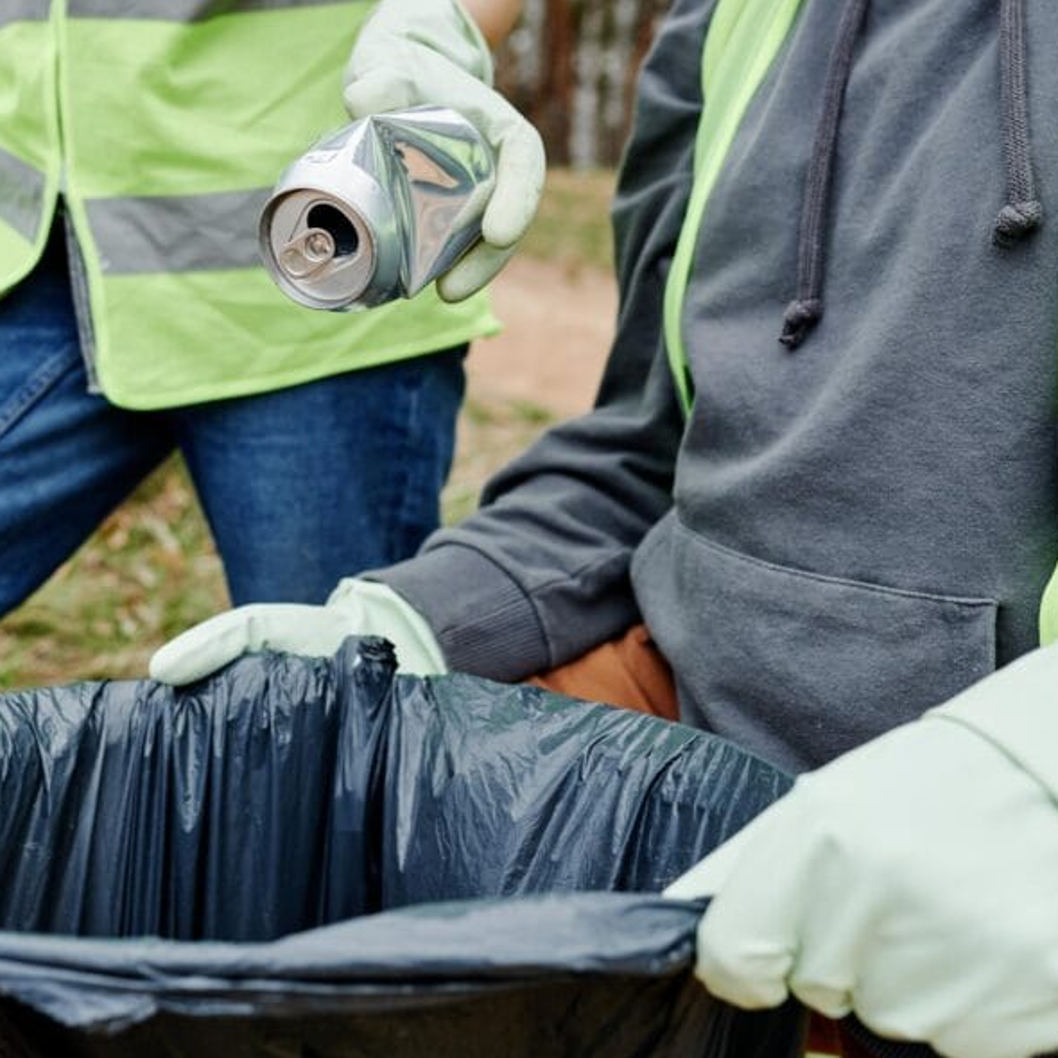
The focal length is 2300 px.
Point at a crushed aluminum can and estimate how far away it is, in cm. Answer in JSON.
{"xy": [379, 210], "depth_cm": 104.0}
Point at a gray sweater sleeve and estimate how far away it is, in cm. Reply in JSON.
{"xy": [601, 454], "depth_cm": 127.1}
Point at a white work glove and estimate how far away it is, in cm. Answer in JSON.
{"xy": [981, 867], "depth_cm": 83.3}
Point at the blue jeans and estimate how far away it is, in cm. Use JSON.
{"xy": [33, 494], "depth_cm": 133.7}
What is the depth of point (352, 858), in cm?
106.8
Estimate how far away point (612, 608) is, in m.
1.23
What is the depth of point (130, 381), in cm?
130.4
